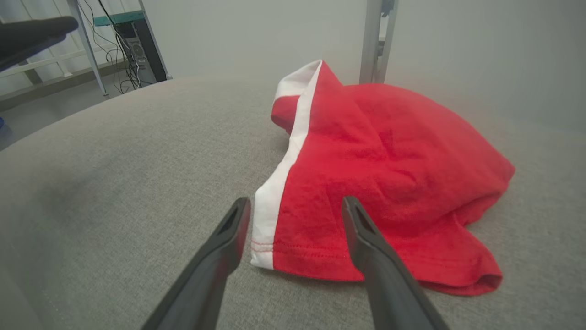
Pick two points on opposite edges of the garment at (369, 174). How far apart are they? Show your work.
Physical size ≈ 15.5 cm
Edges: (278, 164), (503, 191)
Size in the image = sqrt((503 - 278)^2 + (191 - 164)^2) = 227 px
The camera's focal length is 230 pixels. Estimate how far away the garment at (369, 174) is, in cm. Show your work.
Distance = focal length * physical size / size in the image = 230 * 15.5 / 227 = 15.7 cm
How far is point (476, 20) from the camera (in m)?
0.476
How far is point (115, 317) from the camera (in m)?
0.128
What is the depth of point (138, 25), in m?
1.136
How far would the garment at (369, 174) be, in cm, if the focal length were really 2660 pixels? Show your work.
Distance = focal length * physical size / size in the image = 2660 * 15.5 / 227 = 181.6 cm
